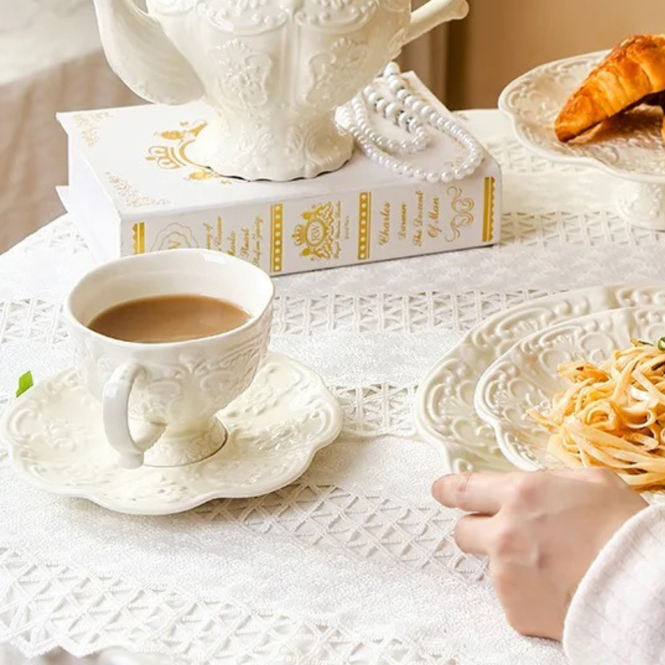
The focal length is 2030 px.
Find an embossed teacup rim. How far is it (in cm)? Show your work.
Location: (178, 343)
Edges: (63, 307), (274, 291)
Apparent size = √((274 - 63)² + (307 - 291)²) = 212 px
Actual size ≈ 9.0 cm
Depth = focal length · actual size / apparent size = 2030 · 9.0 / 212 = 86.2 cm
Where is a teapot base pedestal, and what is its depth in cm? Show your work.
Location: (273, 148)
Edges: (191, 149), (352, 147)
Apparent size = √((352 - 191)² + (149 - 147)²) = 161 px
Actual size ≈ 8.6 cm
Depth = focal length · actual size / apparent size = 2030 · 8.6 / 161 = 108.4 cm
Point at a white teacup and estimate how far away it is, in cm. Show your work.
Location: (168, 372)
Edges: (138, 466), (198, 250)
Apparent size = √((198 - 138)² + (466 - 250)²) = 224 px
Actual size ≈ 9.5 cm
Depth = focal length · actual size / apparent size = 2030 · 9.5 / 224 = 86.1 cm
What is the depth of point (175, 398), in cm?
85.0
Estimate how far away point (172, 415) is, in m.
0.86
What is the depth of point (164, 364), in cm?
83.8
